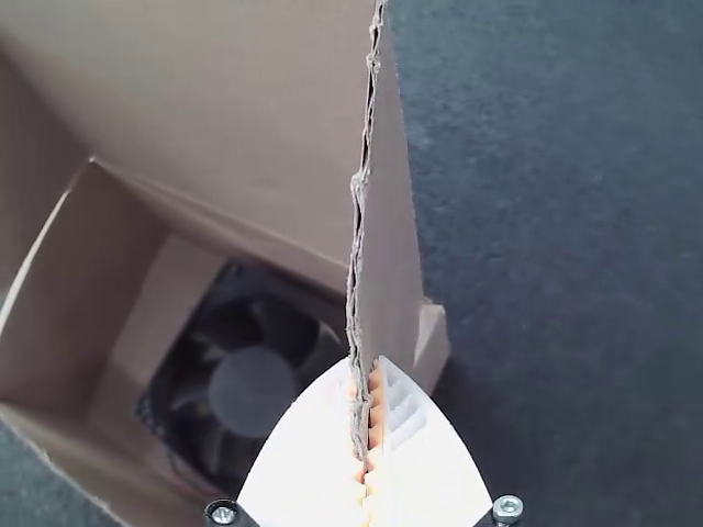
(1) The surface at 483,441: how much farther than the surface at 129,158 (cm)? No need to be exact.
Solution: Approximately 4 centimetres
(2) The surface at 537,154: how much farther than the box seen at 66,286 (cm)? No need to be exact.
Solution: Approximately 5 centimetres
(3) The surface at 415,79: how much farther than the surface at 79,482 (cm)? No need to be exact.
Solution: Approximately 13 centimetres
